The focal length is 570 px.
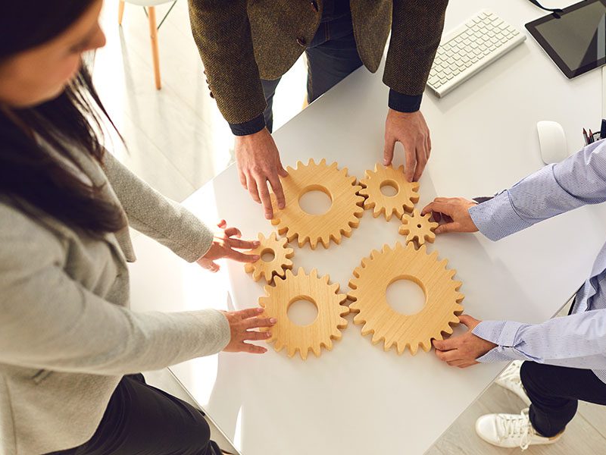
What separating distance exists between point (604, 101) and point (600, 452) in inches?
48.2

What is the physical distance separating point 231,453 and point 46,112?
4.83 feet

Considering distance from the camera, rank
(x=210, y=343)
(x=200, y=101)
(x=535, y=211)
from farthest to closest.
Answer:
(x=200, y=101), (x=535, y=211), (x=210, y=343)

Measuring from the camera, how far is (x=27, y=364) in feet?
2.70

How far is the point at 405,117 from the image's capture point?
4.73 feet

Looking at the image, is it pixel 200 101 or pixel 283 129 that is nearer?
pixel 283 129

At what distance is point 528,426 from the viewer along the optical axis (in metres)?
1.92

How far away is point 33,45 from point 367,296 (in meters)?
0.89

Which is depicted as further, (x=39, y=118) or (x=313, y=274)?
(x=313, y=274)

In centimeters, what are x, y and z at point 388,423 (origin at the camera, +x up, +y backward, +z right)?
(-41, -118, 18)

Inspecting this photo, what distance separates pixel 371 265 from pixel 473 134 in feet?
1.64

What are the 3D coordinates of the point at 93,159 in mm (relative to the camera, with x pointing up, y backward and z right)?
(111, -935, -342)

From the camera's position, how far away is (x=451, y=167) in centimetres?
150

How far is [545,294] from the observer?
4.35 ft

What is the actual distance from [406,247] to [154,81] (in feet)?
6.15

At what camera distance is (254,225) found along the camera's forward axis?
1423 mm

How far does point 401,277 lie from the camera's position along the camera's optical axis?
1.36m

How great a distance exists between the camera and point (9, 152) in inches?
26.8

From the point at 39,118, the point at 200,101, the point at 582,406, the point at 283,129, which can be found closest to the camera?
the point at 39,118

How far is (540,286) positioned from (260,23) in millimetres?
925

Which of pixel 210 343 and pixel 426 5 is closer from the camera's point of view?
pixel 210 343

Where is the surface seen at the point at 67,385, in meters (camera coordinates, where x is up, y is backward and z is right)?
(-0.27, -0.97, -0.40)

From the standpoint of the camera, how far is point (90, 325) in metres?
0.82
